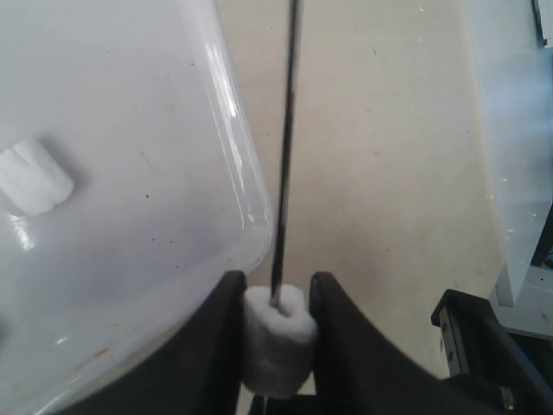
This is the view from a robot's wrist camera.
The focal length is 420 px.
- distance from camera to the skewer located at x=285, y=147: 11.9 in.
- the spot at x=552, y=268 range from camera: 54.1 in.
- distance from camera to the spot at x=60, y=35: 7.2 in.
